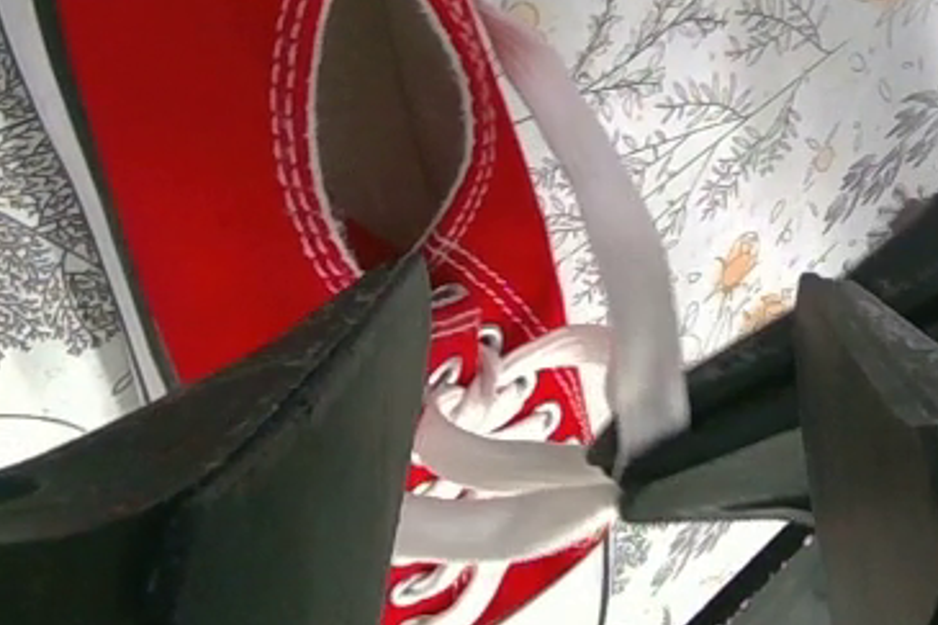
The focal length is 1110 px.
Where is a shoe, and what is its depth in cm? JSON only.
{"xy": [260, 45], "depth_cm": 14.3}
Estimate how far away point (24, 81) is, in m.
0.182
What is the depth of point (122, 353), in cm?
21.3
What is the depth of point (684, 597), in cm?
41.4
